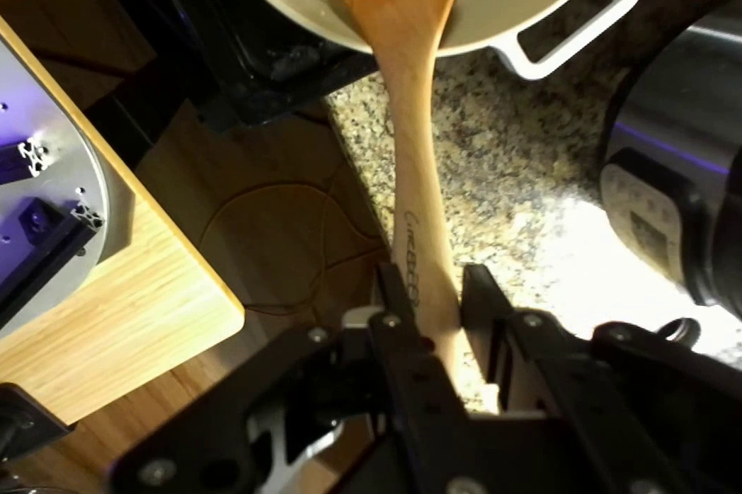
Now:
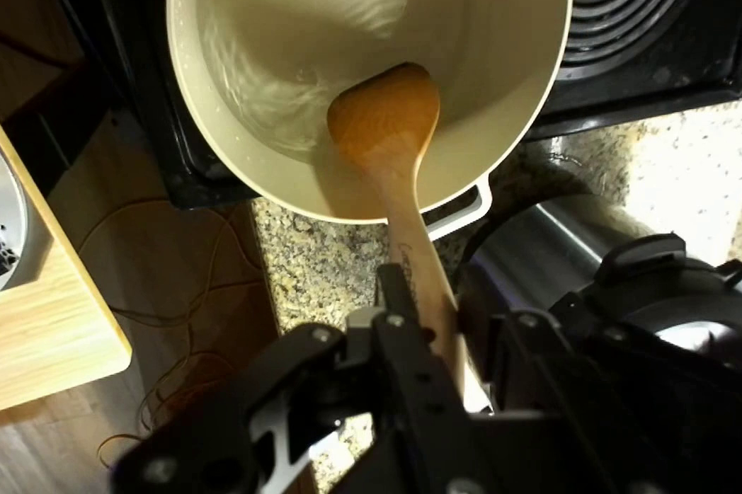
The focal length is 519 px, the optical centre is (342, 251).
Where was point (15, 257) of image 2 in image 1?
[101, 220]
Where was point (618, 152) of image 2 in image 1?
out of view
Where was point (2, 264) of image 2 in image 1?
[88, 227]
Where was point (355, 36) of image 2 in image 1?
out of view
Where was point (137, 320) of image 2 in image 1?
[263, 311]
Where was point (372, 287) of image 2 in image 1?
[494, 190]
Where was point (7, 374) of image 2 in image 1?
[129, 351]
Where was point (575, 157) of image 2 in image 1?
out of view
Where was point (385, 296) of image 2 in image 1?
on the gripper
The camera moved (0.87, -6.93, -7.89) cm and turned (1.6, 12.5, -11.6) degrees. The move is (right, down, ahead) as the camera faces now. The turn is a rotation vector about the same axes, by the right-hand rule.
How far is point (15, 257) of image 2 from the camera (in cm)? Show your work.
Same point in image 1: (101, 220)
Lens distortion: small
With the camera's turn undone = (101, 220) rotated by (-1.6, -12.5, 11.6) degrees = (-41, 164)
Disparity in y = 164 - 257 = -93 px
Pixels from centre = 164 - 251 = -87 px
Depth = (focal length * move down - pixels from centre * move ahead) / disparity = (519 * (-6.93) - (-87) * (-7.89)) / (-93) = (-3596.67 - 686.43) / (-93) = -4283.1 / (-93) = 46.1 cm
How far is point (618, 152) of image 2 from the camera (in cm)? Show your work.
Same point in image 1: out of view, so can't triangulate
Depth by eye: about 58.3 cm
